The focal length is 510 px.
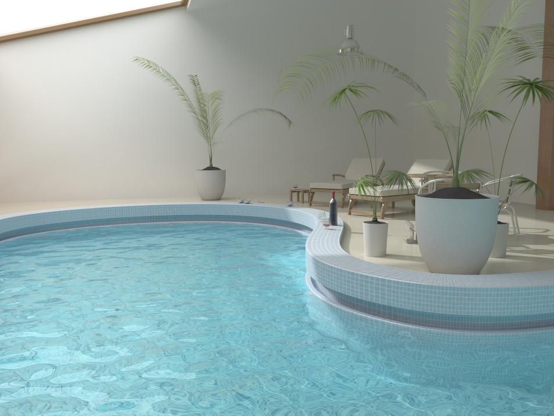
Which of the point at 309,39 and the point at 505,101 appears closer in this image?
the point at 505,101

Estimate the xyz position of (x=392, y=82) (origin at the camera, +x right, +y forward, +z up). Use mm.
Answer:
(2918, 12946, 3158)

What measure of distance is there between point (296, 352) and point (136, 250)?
408cm

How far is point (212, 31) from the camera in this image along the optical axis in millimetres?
11677

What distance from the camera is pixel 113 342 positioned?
3.50 m

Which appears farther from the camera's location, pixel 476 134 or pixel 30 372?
pixel 476 134

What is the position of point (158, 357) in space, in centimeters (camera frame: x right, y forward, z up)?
(-75, 323, -94)

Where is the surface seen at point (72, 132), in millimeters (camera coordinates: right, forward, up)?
(-4435, 11132, 1635)

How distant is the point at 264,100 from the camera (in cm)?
1215

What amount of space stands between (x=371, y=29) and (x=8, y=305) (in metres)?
10.8

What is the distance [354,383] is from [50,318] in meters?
2.52

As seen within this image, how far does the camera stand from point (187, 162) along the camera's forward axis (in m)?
11.8

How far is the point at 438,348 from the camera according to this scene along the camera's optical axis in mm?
3330

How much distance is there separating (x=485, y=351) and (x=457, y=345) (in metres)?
0.18

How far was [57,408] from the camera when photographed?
2.61m

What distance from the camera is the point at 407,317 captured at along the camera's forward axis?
385 cm

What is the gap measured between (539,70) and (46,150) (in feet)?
32.3

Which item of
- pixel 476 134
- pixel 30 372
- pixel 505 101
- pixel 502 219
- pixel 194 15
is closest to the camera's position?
pixel 30 372

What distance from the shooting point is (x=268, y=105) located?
480 inches

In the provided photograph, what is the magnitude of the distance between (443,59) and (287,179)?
455 cm

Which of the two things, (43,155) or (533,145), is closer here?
(533,145)

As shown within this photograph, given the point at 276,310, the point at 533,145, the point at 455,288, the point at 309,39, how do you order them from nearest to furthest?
the point at 455,288 < the point at 276,310 < the point at 533,145 < the point at 309,39

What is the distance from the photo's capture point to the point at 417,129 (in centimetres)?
1306
